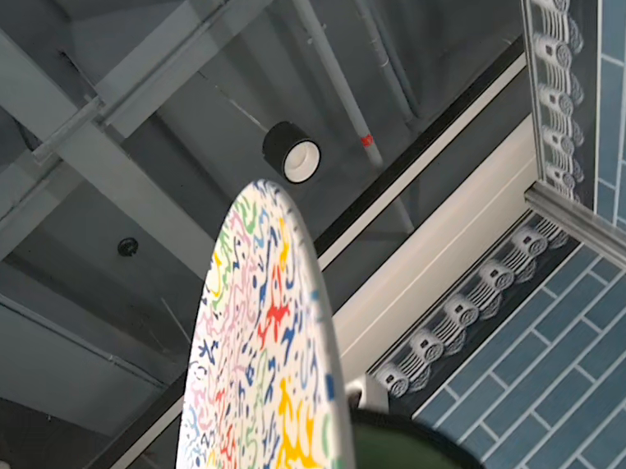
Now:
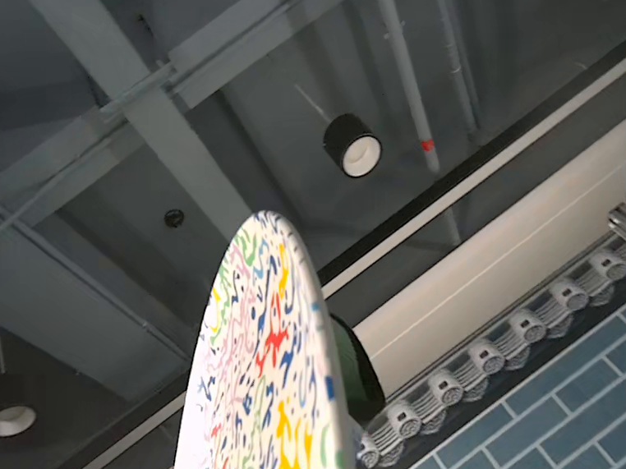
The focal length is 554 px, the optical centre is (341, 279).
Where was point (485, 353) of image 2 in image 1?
[425, 343]
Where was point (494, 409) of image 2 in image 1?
[438, 395]
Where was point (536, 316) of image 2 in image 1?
[469, 300]
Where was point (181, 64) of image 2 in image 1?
[109, 96]
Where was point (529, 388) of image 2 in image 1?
[468, 370]
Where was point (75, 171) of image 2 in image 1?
[17, 217]
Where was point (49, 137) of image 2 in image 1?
out of view
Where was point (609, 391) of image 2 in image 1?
[539, 361]
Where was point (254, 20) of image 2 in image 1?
[177, 43]
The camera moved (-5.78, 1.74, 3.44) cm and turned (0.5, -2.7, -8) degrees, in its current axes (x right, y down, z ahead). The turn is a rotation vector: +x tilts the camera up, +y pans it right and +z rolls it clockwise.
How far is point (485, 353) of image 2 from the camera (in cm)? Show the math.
In image 1: (425, 343)
Lens distortion: small
With the camera's turn undone = (425, 343) rotated by (-0.5, 2.7, 8) degrees = (442, 361)
Parallax in x = 442 − 485 = -43 px
Pixels from centre = 442 − 341 = 101 px
Depth = (focal length × move right − pixels from centre × move ahead) / parallax = (554 × (-5.78) − 101 × 3.44) / (-43) = (-3202.12 − 347.44) / (-43) = -3549.56 / (-43) = 82.5 cm
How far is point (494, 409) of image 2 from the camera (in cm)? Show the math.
In image 1: (438, 395)
Lens distortion: small, but non-square pixels can throw off triangulation
Depth ≈ 77.9 cm
